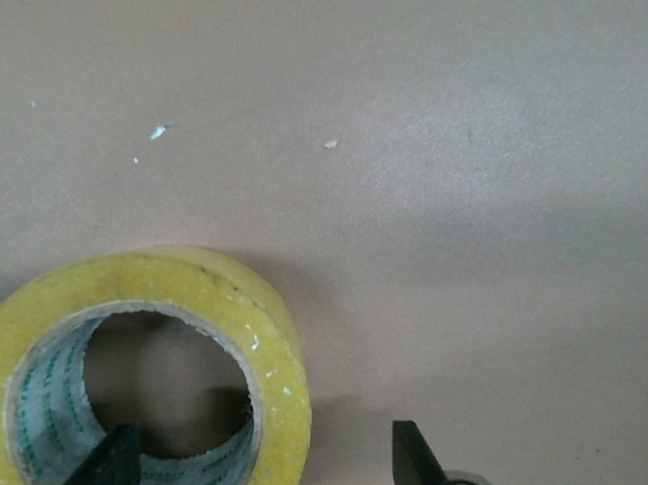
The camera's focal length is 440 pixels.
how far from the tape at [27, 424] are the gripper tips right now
From the end effector fingertips to the tape at [27, 424] it is 7.9 cm.
